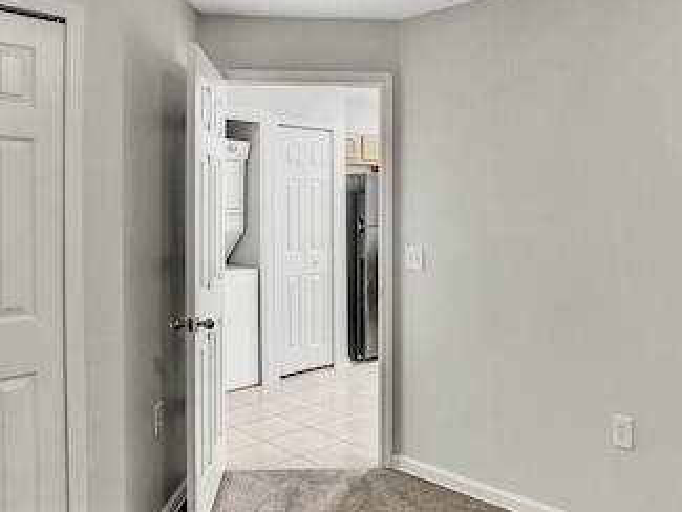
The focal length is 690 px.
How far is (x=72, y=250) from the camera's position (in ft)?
8.10

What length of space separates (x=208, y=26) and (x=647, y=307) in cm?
248

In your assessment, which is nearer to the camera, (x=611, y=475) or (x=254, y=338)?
(x=611, y=475)

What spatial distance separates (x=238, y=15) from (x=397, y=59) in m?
0.82

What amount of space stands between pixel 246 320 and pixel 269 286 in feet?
1.01

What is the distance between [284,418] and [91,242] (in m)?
2.47

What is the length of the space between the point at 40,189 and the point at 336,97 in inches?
144

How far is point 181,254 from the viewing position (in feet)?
10.8

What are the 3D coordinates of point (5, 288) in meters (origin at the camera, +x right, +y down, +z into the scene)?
(-1.04, 0.10, 2.36)

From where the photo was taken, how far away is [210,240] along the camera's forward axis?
3178 mm

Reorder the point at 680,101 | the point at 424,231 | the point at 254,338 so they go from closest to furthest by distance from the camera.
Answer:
1. the point at 680,101
2. the point at 424,231
3. the point at 254,338

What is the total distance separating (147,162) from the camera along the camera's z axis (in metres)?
2.87

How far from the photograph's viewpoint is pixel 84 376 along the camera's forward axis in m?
2.52

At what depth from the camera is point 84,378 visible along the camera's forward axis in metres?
2.52

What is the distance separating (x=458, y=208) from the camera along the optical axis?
327 centimetres

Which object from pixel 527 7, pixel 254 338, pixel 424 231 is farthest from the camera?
pixel 254 338

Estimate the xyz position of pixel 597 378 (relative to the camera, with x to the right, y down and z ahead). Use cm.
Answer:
(106, 51, 275)

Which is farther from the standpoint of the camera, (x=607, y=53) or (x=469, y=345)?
(x=469, y=345)

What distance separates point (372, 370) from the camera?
5.99 metres

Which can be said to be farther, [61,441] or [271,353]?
[271,353]

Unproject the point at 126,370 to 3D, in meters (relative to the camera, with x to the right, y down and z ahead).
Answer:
(-0.77, 0.42, 2.68)

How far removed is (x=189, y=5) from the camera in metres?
3.37

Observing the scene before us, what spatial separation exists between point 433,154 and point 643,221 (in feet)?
3.77
